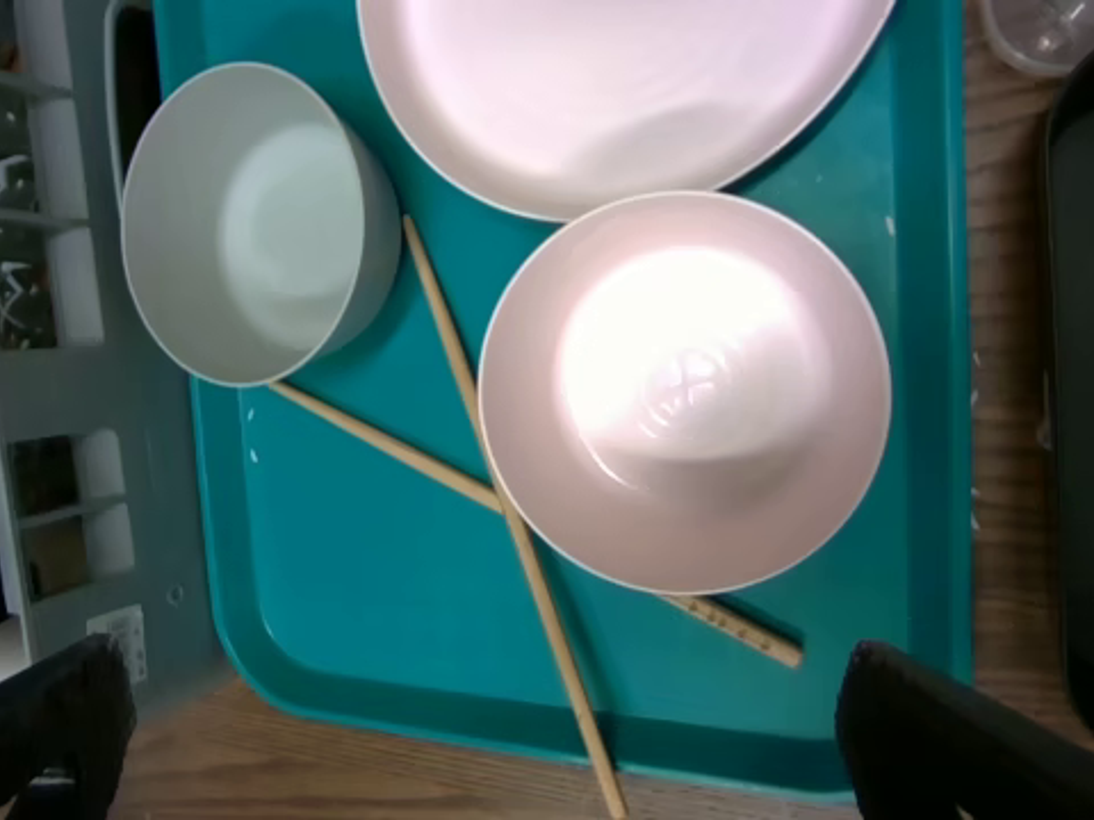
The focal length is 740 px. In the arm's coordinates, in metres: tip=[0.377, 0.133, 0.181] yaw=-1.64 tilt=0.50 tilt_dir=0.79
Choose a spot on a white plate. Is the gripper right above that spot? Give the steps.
White plate: pixel (575, 103)
Spot straight below the gripper: (682, 456)
Error right in the picture ≈ -0.041 m
Error up in the picture ≈ 0.124 m
Picture right, in the arm's axes = (cos(yaw), sin(yaw)) = (cos(-1.64), sin(-1.64)) = (-0.069, -0.998)
Picture up, in the arm's axes = (-sin(yaw), cos(yaw)) = (0.998, -0.069)
Move = error right × picture right + error up × picture up = -0.041 × (-0.069, -0.998) + 0.124 × (0.998, -0.069) = (0.127, 0.032) m
New position = tip + move = (0.377, 0.133) + (0.127, 0.032) = (0.504, 0.165) m
Distance to move = √(0.127² + 0.032²) = 0.131 m
Lined up (within 0.02 m)? 0.131 ≥ 0.02, so no
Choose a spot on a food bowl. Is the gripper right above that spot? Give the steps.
Food bowl: pixel (687, 383)
Spot straight below the gripper: (682, 456)
Error right in the picture ≈ 0.001 m
Error up in the picture ≈ 0.025 m
Picture right, in the arm's axes = (cos(yaw), sin(yaw)) = (cos(-1.64), sin(-1.64)) = (-0.069, -0.998)
Picture up, in the arm's axes = (-sin(yaw), cos(yaw)) = (0.998, -0.069)
Move = error right × picture right + error up × picture up = 0.001 × (-0.069, -0.998) + 0.025 × (0.998, -0.069) = (0.025, -0.003) m
New position = tip + move = (0.377, 0.133) + (0.025, -0.003) = (0.402, 0.130) m
Distance to move = √(0.025² + (-0.003)²) = 0.025 m
Lined up (within 0.02 m)? 0.025 ≥ 0.02, so no
